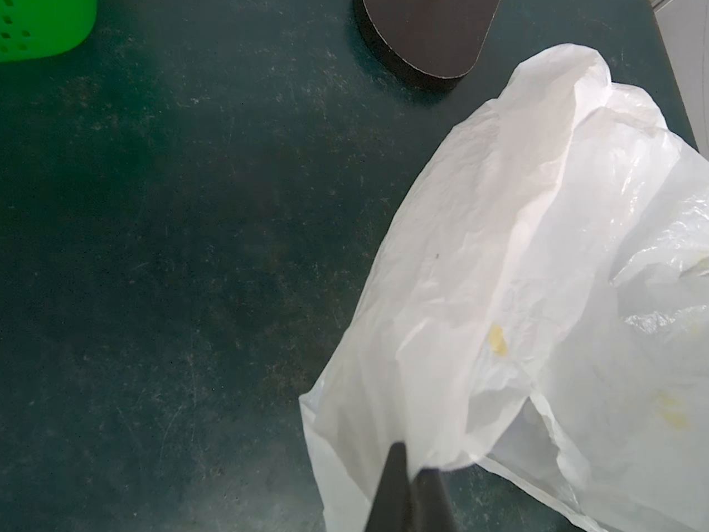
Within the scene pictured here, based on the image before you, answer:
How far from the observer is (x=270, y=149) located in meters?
0.26

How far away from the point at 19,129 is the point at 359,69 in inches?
8.19

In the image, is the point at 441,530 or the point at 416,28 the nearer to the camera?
the point at 441,530

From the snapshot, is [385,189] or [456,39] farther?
[456,39]

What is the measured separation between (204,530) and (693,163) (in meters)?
0.33

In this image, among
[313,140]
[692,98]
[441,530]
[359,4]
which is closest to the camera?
[441,530]

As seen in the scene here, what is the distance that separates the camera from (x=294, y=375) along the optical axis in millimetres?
234

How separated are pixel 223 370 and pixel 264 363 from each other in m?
0.02

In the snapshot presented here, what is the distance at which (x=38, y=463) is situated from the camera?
0.631 ft

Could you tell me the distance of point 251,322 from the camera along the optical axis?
0.763 feet

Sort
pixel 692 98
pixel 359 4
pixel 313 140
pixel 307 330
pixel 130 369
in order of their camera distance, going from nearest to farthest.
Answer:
1. pixel 130 369
2. pixel 307 330
3. pixel 313 140
4. pixel 359 4
5. pixel 692 98

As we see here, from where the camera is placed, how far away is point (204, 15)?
0.867 ft

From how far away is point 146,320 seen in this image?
0.22 metres

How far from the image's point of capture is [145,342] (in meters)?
0.21

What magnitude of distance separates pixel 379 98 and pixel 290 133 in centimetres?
8.1

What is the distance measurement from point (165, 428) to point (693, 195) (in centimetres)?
32.0

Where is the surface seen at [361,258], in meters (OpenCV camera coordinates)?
(0.006, -0.005, 0.264)

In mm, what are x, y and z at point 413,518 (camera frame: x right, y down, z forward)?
(11, 44, 70)

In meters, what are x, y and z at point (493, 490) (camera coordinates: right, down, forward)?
(0.099, 0.148, 0.257)

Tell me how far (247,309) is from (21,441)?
0.11 metres

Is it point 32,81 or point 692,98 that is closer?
point 32,81

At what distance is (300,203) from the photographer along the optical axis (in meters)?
0.26

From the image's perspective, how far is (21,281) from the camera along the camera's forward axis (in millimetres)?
204
